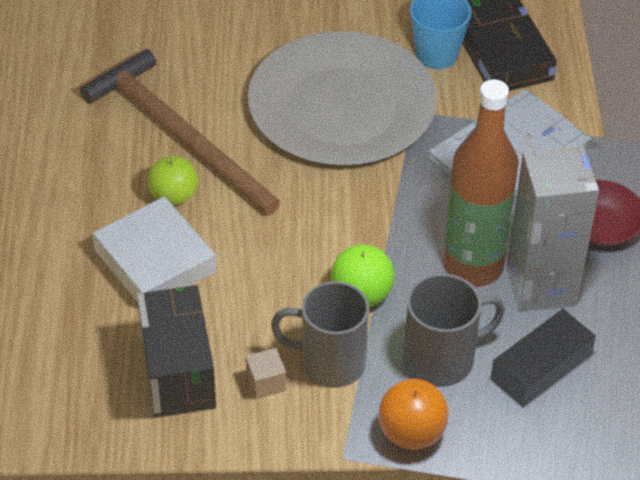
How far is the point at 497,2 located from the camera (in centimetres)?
242.8

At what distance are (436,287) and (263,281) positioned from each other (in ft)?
0.768

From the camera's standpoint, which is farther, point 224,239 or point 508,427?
point 224,239

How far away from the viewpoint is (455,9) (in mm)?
2385

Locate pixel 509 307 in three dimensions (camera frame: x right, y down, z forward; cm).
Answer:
(23.0, 8.2, 212.8)

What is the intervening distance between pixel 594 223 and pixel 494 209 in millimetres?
223

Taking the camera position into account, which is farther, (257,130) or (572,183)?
(257,130)

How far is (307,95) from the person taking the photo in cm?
235.5

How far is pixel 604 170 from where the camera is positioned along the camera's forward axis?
227.6cm

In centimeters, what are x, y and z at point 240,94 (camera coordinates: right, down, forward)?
(-10.7, -19.6, 236.1)

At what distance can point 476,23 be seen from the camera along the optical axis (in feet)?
7.872

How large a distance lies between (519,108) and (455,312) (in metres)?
0.389

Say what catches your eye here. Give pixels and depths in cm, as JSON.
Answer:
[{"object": "plate", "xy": [342, 97], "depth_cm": 235.3}, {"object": "mug", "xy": [327, 348], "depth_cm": 199.1}]

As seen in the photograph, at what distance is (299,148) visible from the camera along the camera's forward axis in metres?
2.273

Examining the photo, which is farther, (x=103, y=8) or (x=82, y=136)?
(x=103, y=8)

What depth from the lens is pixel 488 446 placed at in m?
1.997

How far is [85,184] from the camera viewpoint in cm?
225.2

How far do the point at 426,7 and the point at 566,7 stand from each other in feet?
0.735
